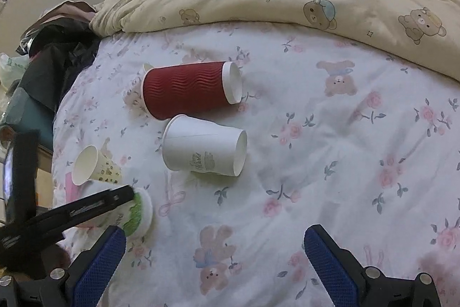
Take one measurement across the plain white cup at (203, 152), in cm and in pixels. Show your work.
Physical size ≈ 5.6 cm
Endpoints: (201, 172), (207, 121)
Apparent size = √((207 − 201)² + (172 − 121)²) = 51 px
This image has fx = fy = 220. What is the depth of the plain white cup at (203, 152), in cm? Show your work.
Distance = focal length × physical size / apparent size = 220 × 5.6 / 51 = 24.2 cm
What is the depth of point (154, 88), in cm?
28.5
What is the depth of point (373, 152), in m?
0.178
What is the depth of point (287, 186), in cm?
22.2
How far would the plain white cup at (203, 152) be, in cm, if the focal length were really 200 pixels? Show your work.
Distance = focal length × physical size / apparent size = 200 × 5.6 / 51 = 22.0 cm
